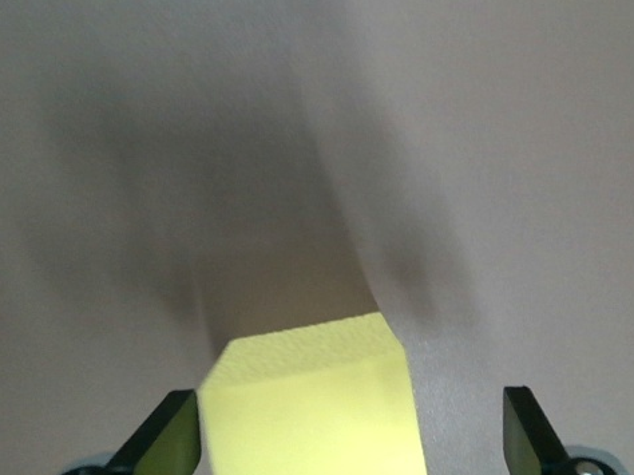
so is the yellow block left of the tool tip or what
Return JSON.
Answer:
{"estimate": true}
What distance is the yellow block from the camera at? Use centimetres. A rough figure will do. Return JSON.
Answer:
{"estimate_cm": 15}
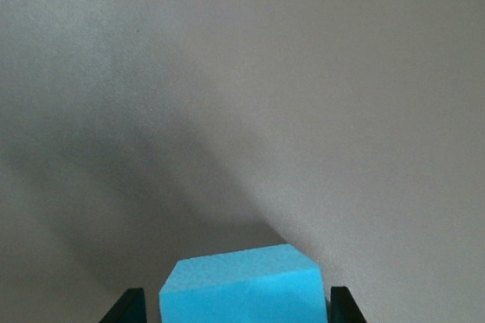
What distance is the light blue block seen at [244, 313] from the camera at? Use centimetres. A rough figure will do. Return JSON.
Answer:
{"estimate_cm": 12}
